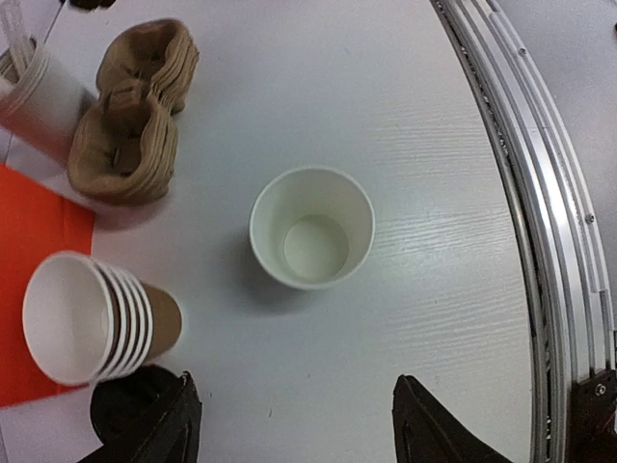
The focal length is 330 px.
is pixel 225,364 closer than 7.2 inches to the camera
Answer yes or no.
no
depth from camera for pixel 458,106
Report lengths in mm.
approx. 342 millimeters
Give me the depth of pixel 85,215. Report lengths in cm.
approx. 32.6 centimeters
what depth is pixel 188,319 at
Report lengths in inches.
approx. 12.1 inches
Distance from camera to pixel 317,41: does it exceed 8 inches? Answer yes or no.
yes
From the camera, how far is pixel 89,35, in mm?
approx. 438 millimeters
